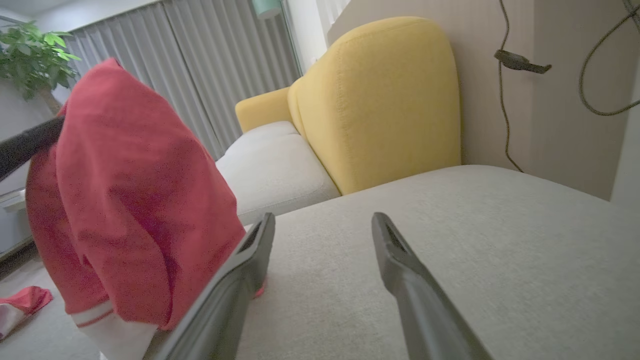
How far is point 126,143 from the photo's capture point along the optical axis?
0.623 feet

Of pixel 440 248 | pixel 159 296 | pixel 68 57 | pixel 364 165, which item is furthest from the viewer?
pixel 68 57

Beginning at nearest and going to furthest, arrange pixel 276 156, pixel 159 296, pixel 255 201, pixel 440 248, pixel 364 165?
pixel 159 296
pixel 440 248
pixel 364 165
pixel 255 201
pixel 276 156

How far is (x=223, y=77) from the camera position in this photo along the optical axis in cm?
336.4

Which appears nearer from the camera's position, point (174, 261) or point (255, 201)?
point (174, 261)

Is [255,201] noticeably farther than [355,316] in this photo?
Yes

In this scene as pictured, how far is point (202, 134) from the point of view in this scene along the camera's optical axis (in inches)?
138.26

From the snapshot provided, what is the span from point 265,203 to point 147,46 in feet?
12.396

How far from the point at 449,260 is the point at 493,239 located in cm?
6.0

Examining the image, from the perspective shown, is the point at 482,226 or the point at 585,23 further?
the point at 585,23

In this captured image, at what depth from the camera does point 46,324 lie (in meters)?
0.337

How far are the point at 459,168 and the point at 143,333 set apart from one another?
1.839 ft

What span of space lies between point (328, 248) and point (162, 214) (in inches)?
7.62

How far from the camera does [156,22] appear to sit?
301.7cm

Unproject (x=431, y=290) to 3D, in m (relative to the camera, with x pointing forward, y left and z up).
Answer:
(0.068, -0.031, -0.025)

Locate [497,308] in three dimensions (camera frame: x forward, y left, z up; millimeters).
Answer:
(202, -148, -90)

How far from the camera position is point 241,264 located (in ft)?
0.262

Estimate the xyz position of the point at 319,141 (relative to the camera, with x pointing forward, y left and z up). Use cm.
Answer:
(86.7, 0.3, 20.6)

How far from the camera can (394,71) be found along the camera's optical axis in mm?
520

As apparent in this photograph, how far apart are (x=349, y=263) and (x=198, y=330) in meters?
0.242

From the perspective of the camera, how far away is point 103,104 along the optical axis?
185mm

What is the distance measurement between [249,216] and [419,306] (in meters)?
0.618

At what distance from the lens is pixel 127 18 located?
2.949 metres
